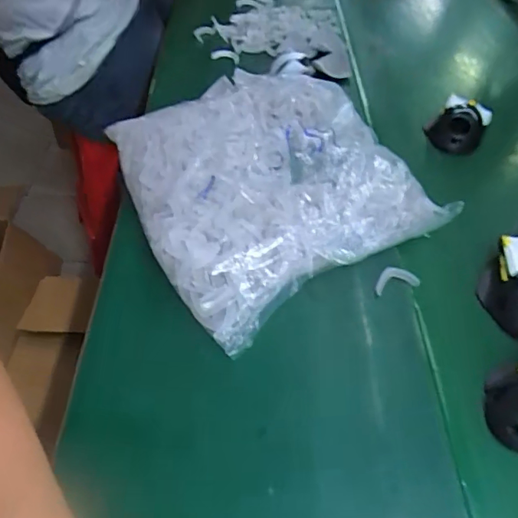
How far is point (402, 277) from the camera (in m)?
0.48
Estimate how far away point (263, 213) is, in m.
0.53
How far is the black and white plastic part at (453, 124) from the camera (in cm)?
66.8
